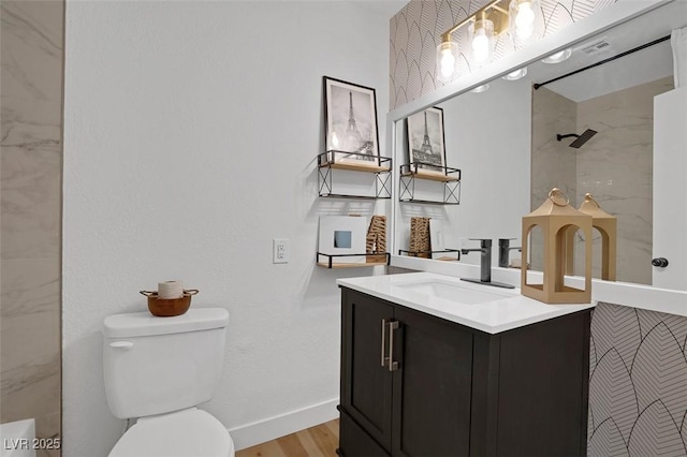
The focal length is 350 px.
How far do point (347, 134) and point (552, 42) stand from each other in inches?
40.9

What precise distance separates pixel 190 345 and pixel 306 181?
98cm

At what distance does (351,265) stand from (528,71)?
122 cm

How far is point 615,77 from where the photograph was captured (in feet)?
3.75

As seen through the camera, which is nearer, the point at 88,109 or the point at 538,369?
the point at 538,369

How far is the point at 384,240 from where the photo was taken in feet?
7.02

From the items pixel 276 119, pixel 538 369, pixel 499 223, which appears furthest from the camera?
pixel 276 119

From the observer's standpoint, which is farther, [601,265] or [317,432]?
[317,432]

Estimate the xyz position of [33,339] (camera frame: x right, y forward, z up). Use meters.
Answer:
(-1.17, 1.32, -0.42)

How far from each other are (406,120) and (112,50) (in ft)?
4.80

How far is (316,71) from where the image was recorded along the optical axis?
1.93 meters

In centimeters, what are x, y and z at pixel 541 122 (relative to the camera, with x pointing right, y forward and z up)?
(77, 136, 41)

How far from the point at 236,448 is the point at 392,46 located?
2419mm

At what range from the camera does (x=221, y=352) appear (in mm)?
1466

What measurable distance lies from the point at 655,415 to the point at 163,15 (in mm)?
2338

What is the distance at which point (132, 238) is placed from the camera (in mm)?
1498

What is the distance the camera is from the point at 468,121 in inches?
66.3

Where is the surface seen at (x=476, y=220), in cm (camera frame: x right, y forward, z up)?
(63, 165, 4)

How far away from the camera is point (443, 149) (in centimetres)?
182

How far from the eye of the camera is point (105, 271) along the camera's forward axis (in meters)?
1.45

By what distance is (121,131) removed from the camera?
1473mm

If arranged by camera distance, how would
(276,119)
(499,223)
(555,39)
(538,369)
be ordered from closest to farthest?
(538,369), (555,39), (499,223), (276,119)

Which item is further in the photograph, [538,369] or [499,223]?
[499,223]
